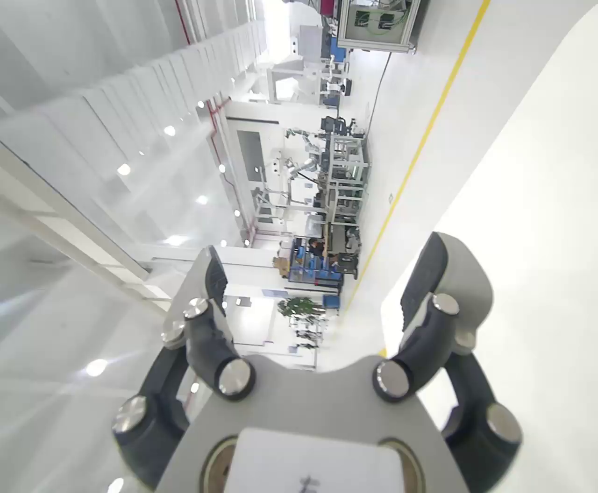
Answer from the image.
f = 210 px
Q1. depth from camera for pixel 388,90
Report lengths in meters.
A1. I'd say 3.149 m.

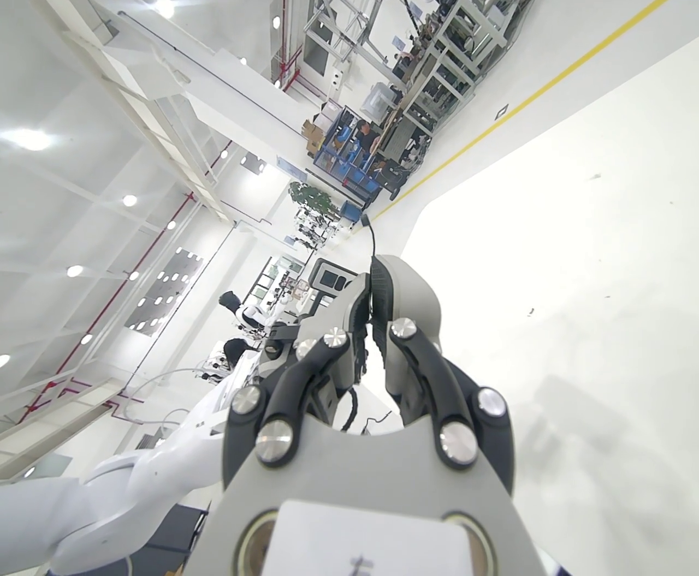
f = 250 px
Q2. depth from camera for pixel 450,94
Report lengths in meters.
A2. I'd say 3.595 m.

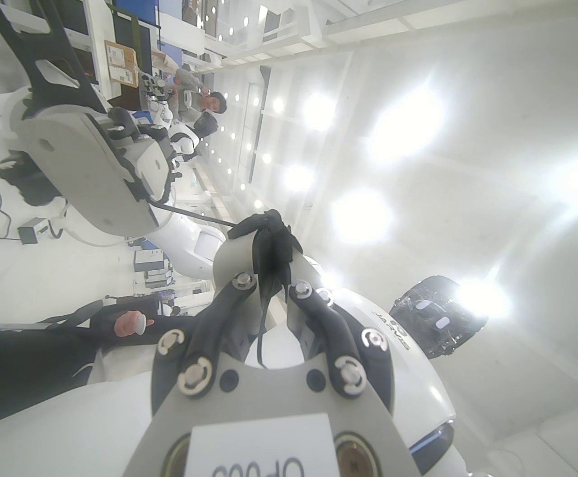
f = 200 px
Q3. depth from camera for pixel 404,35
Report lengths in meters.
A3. I'd say 3.412 m.

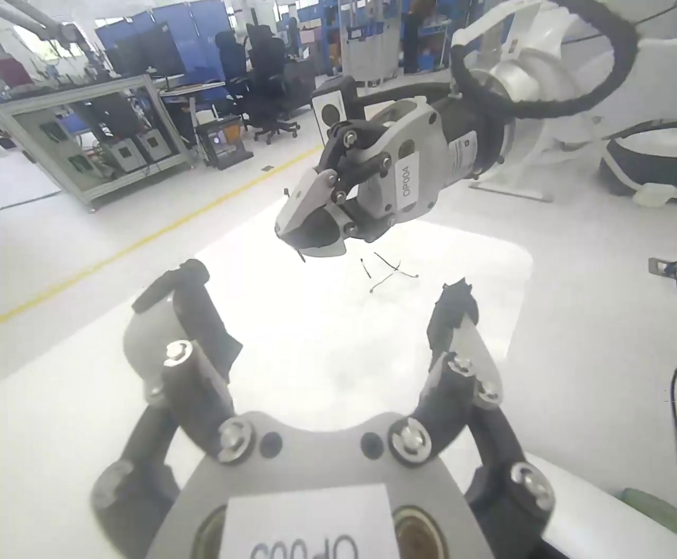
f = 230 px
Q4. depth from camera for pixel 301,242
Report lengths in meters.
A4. I'd say 0.167 m.

